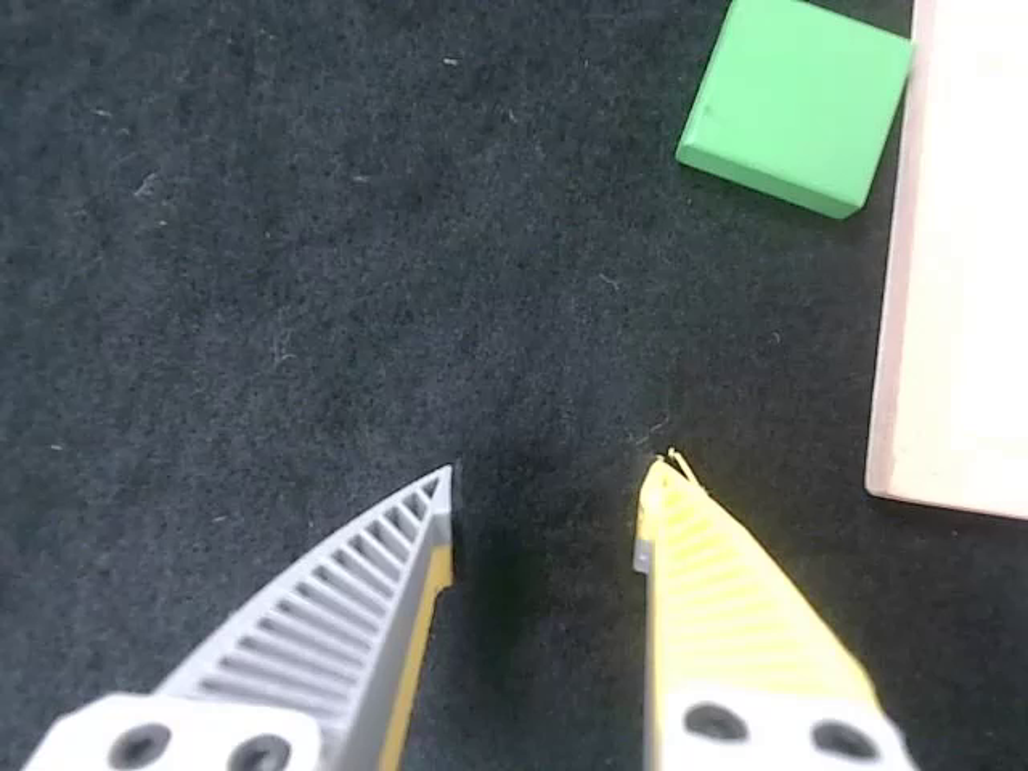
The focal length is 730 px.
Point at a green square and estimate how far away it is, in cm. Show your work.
Pixel: (795, 106)
Endpoints: (706, 69), (887, 134)
Span in the image = sqrt((887 - 706)^2 + (134 - 69)^2) = 192 px
Physical span: about 3.5 cm
Depth = focal length * physical span / span in the image = 730 * 3.5 / 192 = 13.3 cm
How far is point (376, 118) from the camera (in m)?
0.143
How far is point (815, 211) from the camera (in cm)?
14.0
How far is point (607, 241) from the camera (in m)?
0.140
